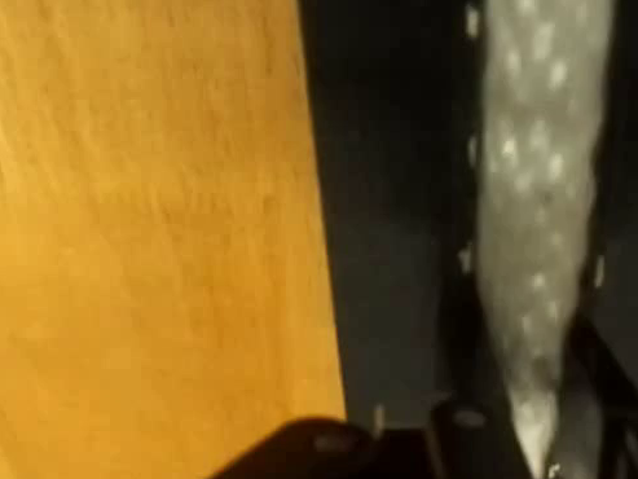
<question>Along the viewing direction, how far away is pixel <409, 272> in centimeters? Round it.</question>
<answer>16 centimeters from the camera.</answer>
<question>Need depth of pixel <143, 12> from the camera. (Unit: centimeters) Round it.</question>
<answer>Roughly 20 centimeters from the viewpoint.</answer>
<question>In this image, which is closer: pixel <386, 282> or pixel <592, 30>?</question>
<answer>Pixel <592, 30> is closest.</answer>
<question>Pixel <106, 256> — depth in centimeters? Round it.</question>
<answer>Somewhere near 24 centimeters.</answer>
<question>What is the distance between the camera and pixel <537, 317> in centimeters? Round it.</question>
<answer>Roughly 15 centimeters from the viewpoint.</answer>
